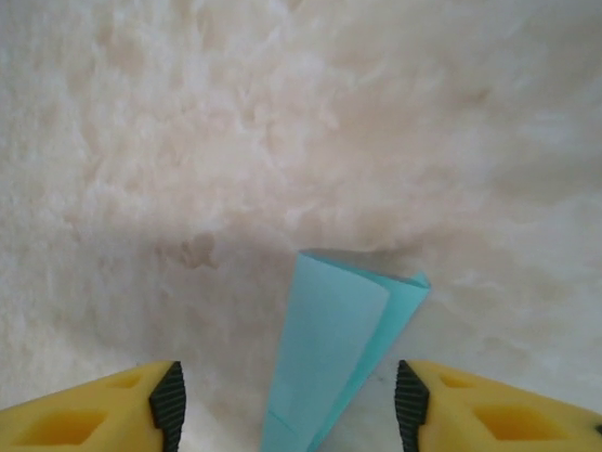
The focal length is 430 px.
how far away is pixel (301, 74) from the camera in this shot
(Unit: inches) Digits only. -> 10.8
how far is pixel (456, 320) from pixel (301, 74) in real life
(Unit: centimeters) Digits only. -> 17.4
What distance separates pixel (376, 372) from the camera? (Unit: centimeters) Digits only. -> 23.4
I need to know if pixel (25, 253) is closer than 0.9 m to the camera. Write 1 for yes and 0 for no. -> 1
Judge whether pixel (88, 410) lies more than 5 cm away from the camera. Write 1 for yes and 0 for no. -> 1
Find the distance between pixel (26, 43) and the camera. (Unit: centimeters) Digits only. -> 56.5
